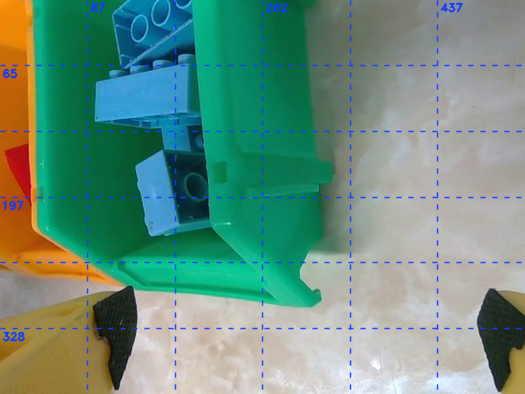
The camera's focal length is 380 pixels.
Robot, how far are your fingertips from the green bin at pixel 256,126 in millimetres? approx. 67 mm
